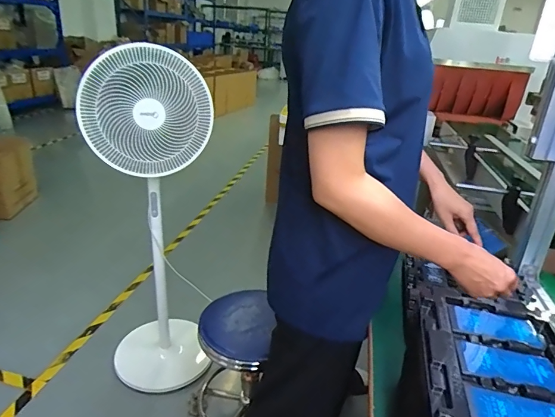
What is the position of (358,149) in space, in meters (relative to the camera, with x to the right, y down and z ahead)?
(0.112, -0.082, 0.555)

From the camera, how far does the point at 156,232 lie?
4.592ft

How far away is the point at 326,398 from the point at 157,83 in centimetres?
93.8

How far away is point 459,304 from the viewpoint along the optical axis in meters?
0.467

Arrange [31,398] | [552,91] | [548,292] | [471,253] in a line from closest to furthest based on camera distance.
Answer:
[471,253]
[552,91]
[548,292]
[31,398]

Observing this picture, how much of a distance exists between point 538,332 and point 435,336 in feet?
0.394

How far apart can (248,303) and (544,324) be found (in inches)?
33.20

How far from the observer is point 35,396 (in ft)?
4.201

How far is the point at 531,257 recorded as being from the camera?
81.2cm

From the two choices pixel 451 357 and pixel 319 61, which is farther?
pixel 319 61

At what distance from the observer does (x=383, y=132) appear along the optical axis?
59.9cm

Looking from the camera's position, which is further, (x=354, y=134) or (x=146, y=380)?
(x=146, y=380)

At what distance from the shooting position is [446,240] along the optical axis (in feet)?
1.941

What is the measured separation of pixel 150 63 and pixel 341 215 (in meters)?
0.793

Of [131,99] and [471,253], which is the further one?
[131,99]

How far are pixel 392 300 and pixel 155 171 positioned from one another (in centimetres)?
73.8

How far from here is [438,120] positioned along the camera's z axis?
231.8 cm

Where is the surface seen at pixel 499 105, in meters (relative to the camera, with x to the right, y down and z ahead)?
(1.324, -0.615, 2.375)

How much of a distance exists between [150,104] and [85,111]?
16.3 cm

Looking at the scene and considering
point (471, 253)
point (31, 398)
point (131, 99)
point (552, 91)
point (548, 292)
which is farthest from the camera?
point (31, 398)

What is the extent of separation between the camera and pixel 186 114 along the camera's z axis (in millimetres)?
1180

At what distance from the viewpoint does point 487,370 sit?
1.234ft

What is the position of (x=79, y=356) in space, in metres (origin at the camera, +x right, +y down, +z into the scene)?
(-0.720, 0.538, 1.451)
